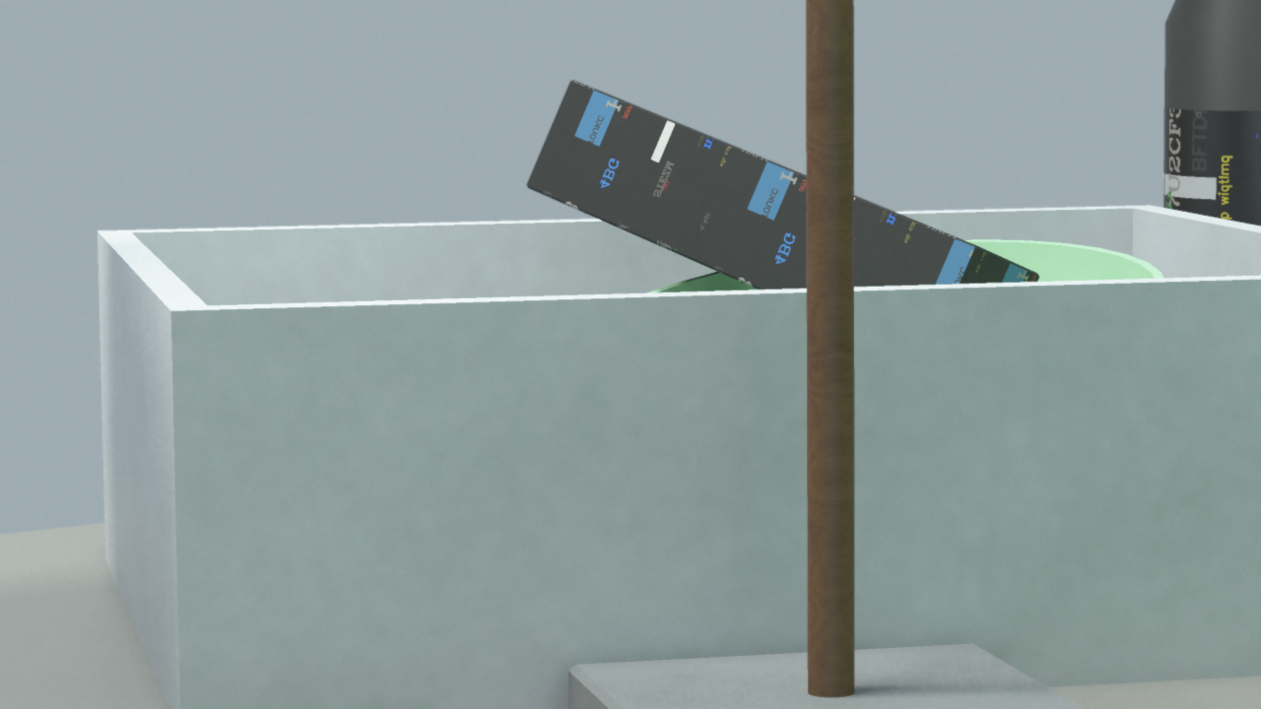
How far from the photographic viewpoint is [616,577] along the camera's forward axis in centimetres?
103.2

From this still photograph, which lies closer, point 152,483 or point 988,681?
point 988,681

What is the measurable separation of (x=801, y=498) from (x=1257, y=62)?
52.5 cm

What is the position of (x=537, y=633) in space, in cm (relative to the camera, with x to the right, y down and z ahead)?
(-2.7, 8.0, 102.9)

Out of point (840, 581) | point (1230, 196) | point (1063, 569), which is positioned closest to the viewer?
point (840, 581)

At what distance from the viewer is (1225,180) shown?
150.2cm

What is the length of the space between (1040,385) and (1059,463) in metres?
0.024

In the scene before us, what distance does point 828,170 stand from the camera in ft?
3.161

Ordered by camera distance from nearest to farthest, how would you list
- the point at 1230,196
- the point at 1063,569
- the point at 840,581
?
1. the point at 840,581
2. the point at 1063,569
3. the point at 1230,196

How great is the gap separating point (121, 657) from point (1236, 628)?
13.57 inches

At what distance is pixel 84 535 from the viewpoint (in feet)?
4.457

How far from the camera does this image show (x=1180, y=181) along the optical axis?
1.519 m

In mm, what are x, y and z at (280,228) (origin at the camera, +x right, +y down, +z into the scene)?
(-126, -45, 1291)

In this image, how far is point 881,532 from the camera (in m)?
1.048

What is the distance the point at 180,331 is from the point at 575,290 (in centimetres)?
33.6

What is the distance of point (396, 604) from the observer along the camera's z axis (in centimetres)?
101.9

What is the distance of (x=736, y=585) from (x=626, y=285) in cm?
29.7

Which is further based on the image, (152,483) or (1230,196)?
(1230,196)

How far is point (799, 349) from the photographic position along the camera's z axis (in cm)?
103.6

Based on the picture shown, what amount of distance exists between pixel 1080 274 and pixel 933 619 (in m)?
0.207

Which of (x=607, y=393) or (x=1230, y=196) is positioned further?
(x=1230, y=196)

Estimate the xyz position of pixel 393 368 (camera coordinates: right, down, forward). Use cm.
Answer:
(-6.7, 0.4, 101.2)

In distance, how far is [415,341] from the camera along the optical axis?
1012 mm
